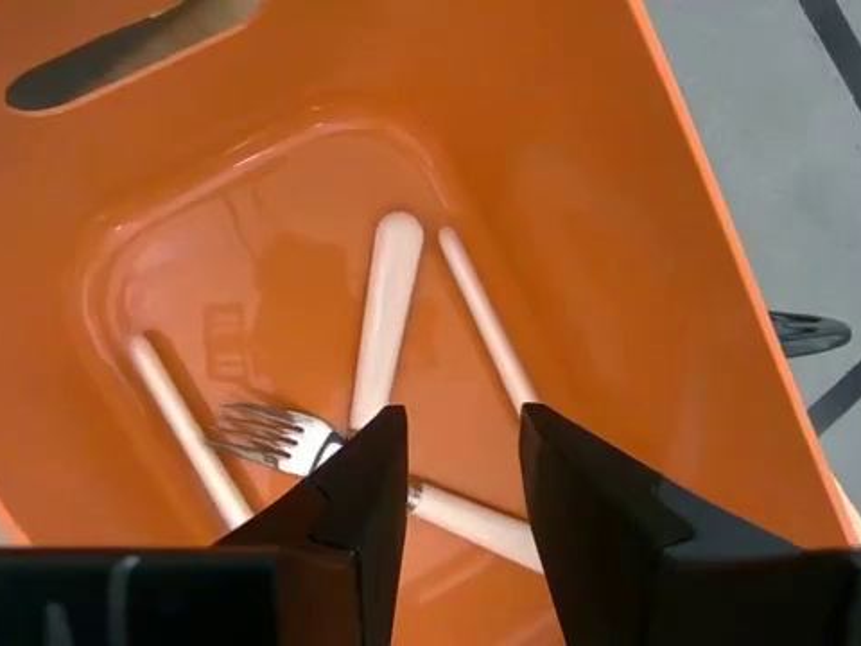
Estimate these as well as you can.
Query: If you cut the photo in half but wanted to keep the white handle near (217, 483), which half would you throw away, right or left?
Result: right
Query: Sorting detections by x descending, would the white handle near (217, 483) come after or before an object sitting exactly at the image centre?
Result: after
